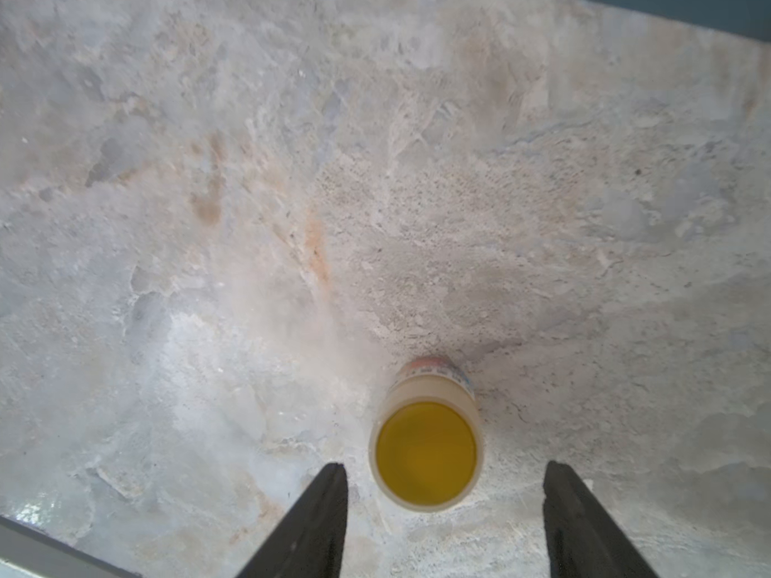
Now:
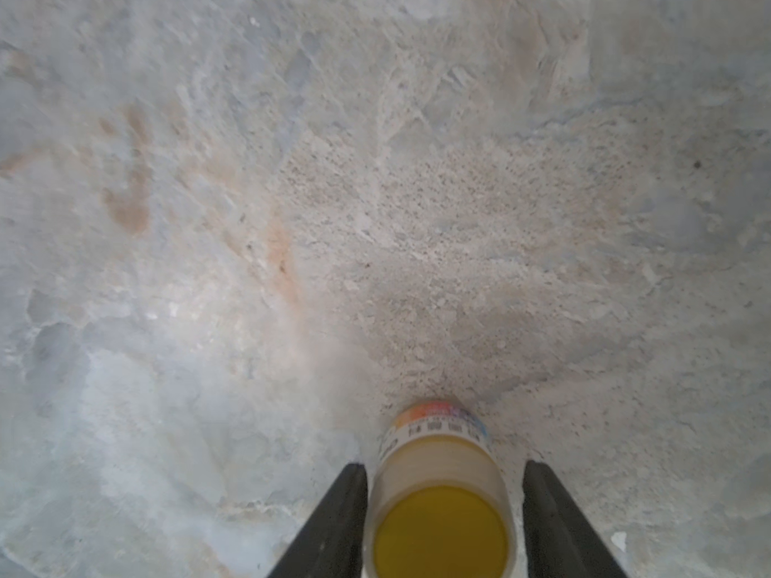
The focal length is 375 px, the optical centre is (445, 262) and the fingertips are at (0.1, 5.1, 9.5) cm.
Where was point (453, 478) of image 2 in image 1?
[437, 396]
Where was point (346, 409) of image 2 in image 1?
[361, 364]
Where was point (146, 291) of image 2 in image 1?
[216, 268]
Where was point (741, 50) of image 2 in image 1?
[667, 84]
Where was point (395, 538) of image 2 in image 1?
[391, 440]
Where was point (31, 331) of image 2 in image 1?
[132, 297]
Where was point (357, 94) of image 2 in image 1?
[374, 123]
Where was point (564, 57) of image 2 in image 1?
[528, 93]
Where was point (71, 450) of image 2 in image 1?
[153, 391]
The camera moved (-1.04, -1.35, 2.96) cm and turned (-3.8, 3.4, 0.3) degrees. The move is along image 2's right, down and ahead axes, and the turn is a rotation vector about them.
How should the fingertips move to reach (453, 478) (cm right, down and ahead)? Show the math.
Same point in image 1: (437, 396)
Lens distortion: small
Without the rotation = (437, 396) rotated by (3.8, -3.4, -0.3) degrees = (416, 369)
Parallax in y = 369 - 478 = -109 px
Pixels from centre = 369 - 262 = 107 px
Depth = (focal length * move down - pixels from centre * move ahead) / parallax = (375 * (-1.35) - 107 * 2.96) / (-109) = (-506.25 - 316.72) / (-109) = -822.97 / (-109) = 7.6 cm
Right of the camera ~ 0.2 cm
Down from the camera ~ 4.0 cm
Offset = (right, down, depth) - fingertips = (0.2, 4.0, 7.6) - (0.1, 5.1, 9.5) = (0.1, -1.1, -1.9) cm
Between the fingers? maybe
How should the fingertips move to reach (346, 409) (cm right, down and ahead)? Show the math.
Same point in image 1: (361, 364)
Lens distortion: small
Without the rotation = (361, 364) rotated by (3.8, -3.4, -0.3) degrees = (339, 340)
Parallax in y = 340 - 409 = -69 px
Pixels from centre = 340 - 262 = 78 px
Depth = (focal length * move down - pixels from centre * move ahead) / parallax = (375 * (-1.35) - 78 * 2.96) / (-69) = (-506.25 - 230.88) / (-69) = -737.13 / (-69) = 10.7 cm
Right of the camera ~ -2.8 cm
Down from the camera ~ 3.9 cm
Offset = (right, down, depth) - fingertips = (-2.8, 3.9, 10.7) - (0.1, 5.1, 9.5) = (-2.9, -1.2, 1.2) cm
Between the fingers? no
